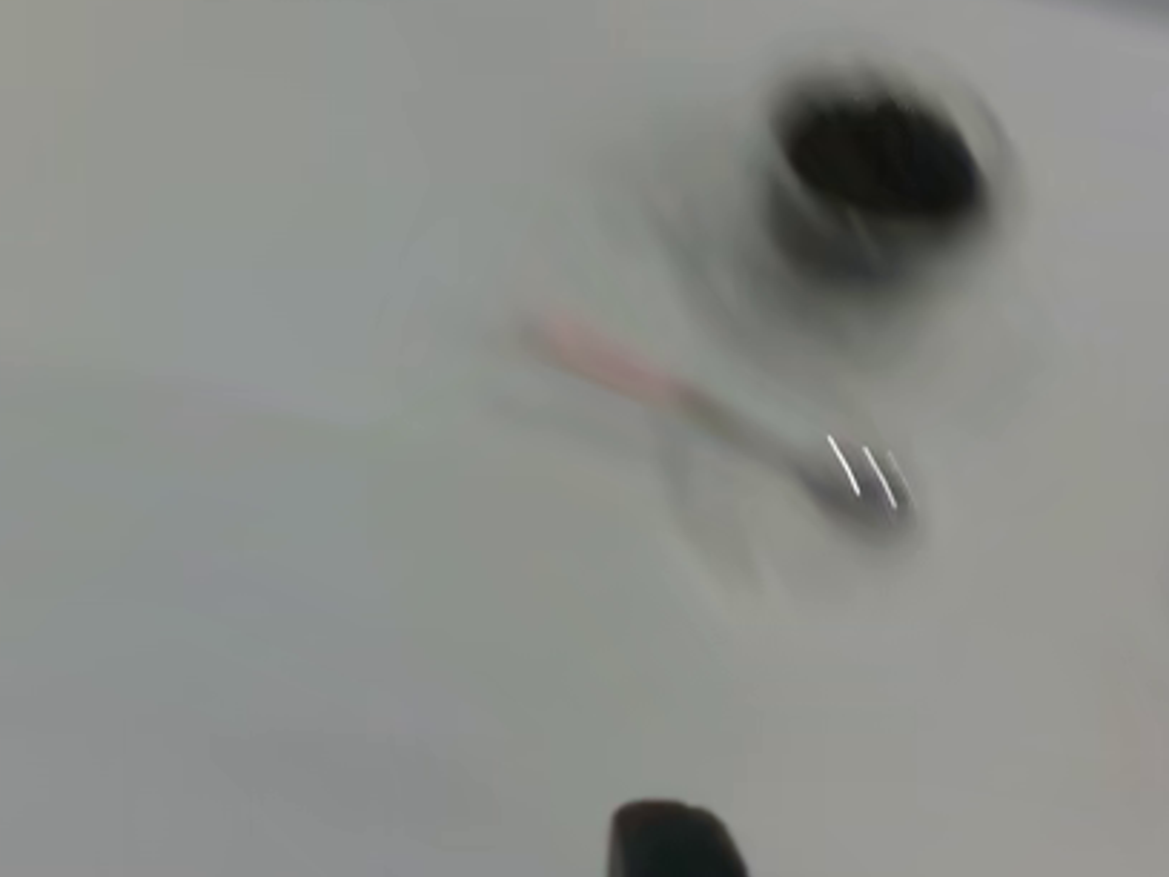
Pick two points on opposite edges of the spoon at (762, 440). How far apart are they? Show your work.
Actual span ≈ 14.1 cm
Edges: (537, 340), (911, 506)
Span in the image = √((911 − 537)² + (506 − 340)²) = 409 px
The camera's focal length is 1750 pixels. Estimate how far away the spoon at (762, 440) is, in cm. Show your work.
Distance = focal length × actual span / span in the image = 1750 × 14.1 / 409 = 60.3 cm
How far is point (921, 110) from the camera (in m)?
0.599
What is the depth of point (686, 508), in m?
0.595
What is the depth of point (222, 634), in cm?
55.1
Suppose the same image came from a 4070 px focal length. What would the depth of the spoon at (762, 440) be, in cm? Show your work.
Distance = focal length × actual span / span in the image = 4070 × 14.1 / 409 = 140.3 cm
